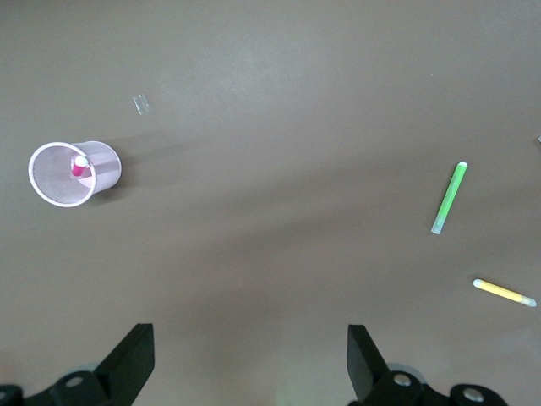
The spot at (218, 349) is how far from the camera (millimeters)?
637 millimeters from the camera.

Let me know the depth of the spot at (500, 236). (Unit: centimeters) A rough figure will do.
The depth is 58 centimeters.

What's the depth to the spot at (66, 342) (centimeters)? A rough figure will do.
63 centimeters or so.

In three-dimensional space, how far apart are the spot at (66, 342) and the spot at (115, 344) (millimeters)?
Looks like 94 millimeters.

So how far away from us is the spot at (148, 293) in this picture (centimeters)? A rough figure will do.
I'd say 60 centimeters.

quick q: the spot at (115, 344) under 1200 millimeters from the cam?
Yes.

